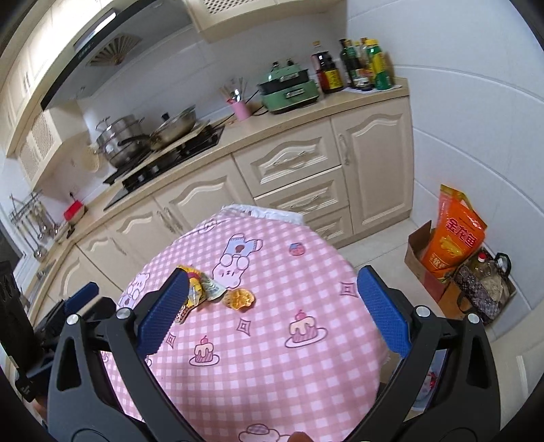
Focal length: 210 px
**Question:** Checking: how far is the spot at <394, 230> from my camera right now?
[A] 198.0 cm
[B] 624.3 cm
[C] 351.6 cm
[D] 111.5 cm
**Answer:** [D]

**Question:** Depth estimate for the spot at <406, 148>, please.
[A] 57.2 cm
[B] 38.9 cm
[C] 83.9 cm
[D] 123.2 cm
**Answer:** [C]

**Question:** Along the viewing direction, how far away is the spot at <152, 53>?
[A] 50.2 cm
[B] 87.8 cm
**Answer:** [B]

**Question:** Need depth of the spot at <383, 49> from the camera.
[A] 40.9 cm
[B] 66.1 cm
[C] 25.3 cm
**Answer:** [B]

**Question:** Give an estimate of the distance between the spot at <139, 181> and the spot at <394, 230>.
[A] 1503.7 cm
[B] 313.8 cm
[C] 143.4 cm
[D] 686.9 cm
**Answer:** [C]

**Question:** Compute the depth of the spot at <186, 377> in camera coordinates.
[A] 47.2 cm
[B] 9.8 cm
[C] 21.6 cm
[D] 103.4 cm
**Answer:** [C]

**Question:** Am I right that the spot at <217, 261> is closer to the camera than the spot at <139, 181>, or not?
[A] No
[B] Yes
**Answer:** [B]

